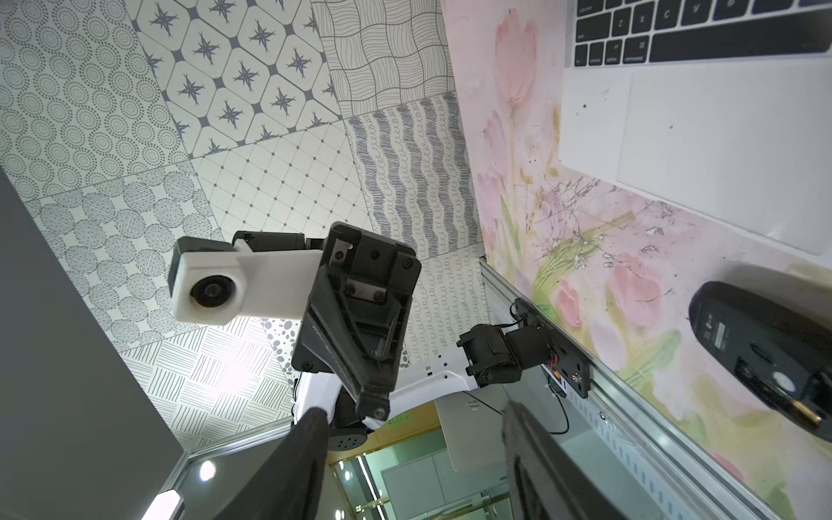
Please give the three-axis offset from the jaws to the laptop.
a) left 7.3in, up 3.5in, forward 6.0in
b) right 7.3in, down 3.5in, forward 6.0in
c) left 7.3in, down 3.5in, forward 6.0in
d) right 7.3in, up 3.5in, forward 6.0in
d)
